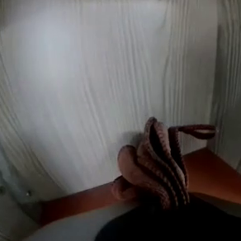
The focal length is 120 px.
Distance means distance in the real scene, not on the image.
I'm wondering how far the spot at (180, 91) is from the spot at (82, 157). 12.7cm
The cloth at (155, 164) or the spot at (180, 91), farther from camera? the spot at (180, 91)
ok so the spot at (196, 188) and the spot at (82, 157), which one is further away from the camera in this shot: the spot at (82, 157)
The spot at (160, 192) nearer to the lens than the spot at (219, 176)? yep
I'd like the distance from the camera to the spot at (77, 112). 12.3cm
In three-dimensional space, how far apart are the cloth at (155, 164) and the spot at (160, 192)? 2.1cm
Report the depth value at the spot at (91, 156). 14.0cm
